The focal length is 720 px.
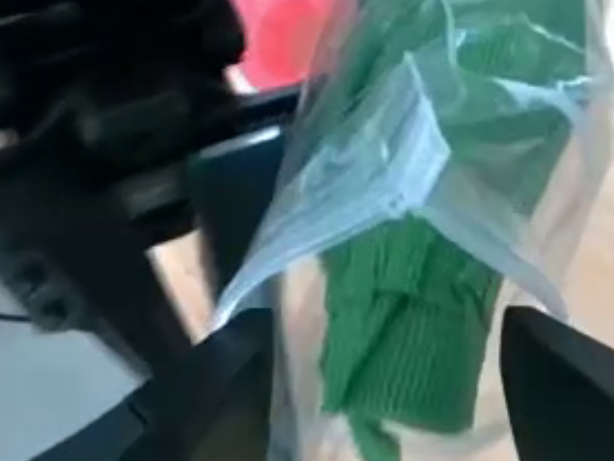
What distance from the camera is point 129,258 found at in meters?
0.149

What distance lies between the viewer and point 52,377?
177.4 cm

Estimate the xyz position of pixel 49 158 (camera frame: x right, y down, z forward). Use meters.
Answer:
(-0.052, -0.015, 0.148)

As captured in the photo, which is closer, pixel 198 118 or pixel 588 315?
pixel 198 118

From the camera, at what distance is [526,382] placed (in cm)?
9.9

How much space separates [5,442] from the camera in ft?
6.121

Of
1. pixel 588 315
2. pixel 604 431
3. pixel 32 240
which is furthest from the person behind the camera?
pixel 588 315

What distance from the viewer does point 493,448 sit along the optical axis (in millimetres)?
373

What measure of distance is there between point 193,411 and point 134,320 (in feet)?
0.267

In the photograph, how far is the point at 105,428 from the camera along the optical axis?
2.67 inches

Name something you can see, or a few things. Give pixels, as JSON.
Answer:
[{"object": "bandage", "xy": [455, 109]}, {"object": "clear plastic bag", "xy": [448, 154]}]

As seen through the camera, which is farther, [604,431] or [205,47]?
[205,47]

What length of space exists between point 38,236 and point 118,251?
1.6cm

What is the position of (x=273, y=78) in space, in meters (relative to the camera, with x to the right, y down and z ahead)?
(-0.019, -0.088, 0.417)

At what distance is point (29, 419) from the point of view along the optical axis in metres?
1.818

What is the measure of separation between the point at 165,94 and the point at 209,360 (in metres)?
0.080

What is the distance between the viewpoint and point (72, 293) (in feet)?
0.478
